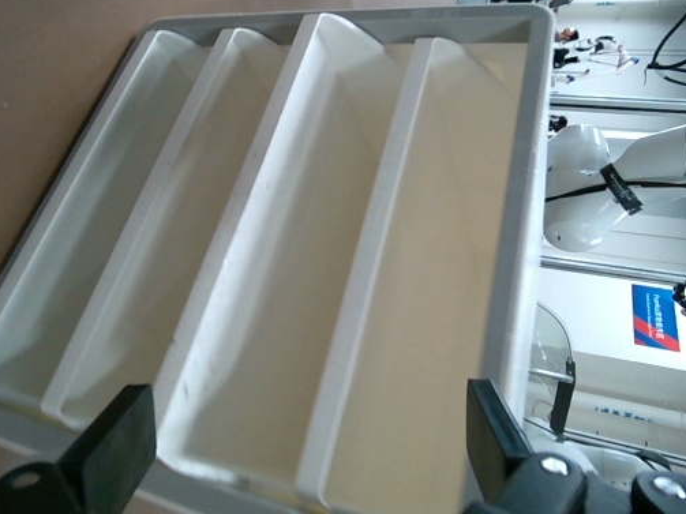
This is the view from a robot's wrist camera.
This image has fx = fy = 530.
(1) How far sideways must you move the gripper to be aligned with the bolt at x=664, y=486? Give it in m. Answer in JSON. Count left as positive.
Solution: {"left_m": -0.068}
